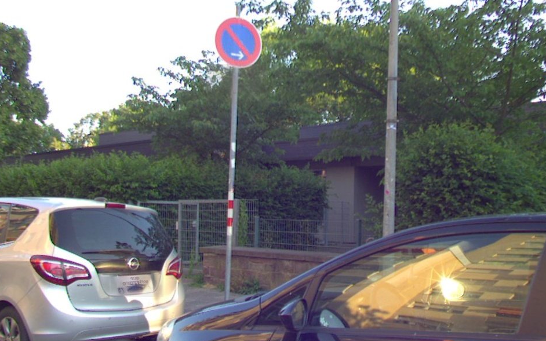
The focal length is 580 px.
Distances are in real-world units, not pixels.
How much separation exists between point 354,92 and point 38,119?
64.9ft

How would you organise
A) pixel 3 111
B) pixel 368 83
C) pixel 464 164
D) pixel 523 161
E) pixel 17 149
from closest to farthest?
1. pixel 464 164
2. pixel 523 161
3. pixel 368 83
4. pixel 3 111
5. pixel 17 149

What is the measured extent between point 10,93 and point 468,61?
25209 mm

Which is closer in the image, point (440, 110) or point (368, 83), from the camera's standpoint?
point (440, 110)

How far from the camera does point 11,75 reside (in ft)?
82.8

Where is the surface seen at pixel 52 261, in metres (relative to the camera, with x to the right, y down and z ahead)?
(-1.83, 0.74, 4.79)

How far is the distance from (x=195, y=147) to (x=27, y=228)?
10.8m

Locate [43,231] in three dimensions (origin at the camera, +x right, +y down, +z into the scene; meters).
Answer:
(-1.98, 0.52, 4.98)

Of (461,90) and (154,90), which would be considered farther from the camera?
(154,90)

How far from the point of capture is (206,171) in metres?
14.2

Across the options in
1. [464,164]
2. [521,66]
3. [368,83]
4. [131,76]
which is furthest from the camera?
[131,76]

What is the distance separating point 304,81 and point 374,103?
6.27ft

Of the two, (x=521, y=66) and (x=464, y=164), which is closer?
(x=464, y=164)

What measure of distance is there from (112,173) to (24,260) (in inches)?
325

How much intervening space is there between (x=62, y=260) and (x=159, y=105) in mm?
11042

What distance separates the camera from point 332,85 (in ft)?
42.0

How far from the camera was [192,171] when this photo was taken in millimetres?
13828

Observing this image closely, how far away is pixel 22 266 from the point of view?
491 centimetres

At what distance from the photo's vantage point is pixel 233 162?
15.6 meters

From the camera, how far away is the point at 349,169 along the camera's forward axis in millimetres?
20708

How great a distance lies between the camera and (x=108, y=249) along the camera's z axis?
504 centimetres

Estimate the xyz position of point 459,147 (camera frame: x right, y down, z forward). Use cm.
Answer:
(253, -30, 784)

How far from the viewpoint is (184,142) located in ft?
52.3
